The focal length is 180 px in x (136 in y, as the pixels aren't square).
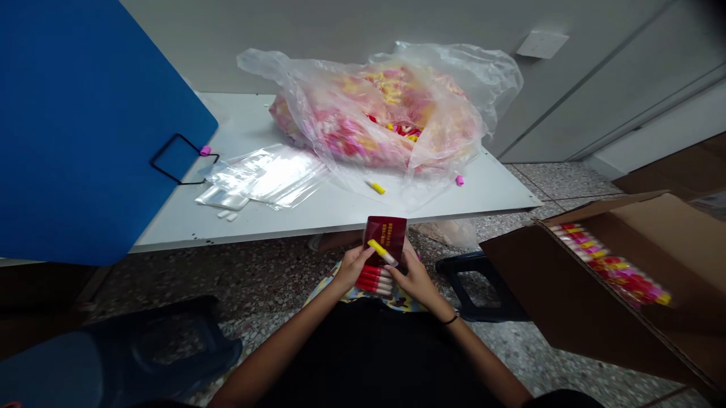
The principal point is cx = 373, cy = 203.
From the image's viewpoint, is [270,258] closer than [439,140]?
No

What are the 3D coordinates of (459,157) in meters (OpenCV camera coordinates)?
(0.239, -0.170, 0.498)

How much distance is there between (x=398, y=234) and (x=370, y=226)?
0.058 metres

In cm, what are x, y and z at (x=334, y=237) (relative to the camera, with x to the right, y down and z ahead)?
(-16.2, 18.9, 73.7)

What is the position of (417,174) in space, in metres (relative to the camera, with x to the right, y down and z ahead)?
(0.121, -0.105, 0.497)

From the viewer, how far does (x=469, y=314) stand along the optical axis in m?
0.811

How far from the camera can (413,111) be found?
0.554 m

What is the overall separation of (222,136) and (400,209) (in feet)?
2.123

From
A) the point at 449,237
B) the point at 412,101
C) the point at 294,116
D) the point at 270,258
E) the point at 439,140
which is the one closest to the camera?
the point at 294,116

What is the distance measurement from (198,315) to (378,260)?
0.920 meters

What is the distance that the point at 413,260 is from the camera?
335mm

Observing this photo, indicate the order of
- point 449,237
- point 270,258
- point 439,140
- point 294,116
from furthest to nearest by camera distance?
1. point 449,237
2. point 270,258
3. point 439,140
4. point 294,116

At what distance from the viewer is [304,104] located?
0.432 meters

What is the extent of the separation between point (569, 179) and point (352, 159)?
8.493ft

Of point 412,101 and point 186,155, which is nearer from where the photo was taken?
point 186,155

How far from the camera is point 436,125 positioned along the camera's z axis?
0.538m

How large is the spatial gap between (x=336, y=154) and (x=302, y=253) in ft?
2.564

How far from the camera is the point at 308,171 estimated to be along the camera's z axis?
496mm

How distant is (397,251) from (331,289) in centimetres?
14.6

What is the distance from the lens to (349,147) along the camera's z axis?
496mm

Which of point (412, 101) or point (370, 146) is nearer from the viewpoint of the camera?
point (370, 146)

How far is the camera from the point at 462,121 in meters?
0.509

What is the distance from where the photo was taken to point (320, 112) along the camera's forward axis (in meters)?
0.471
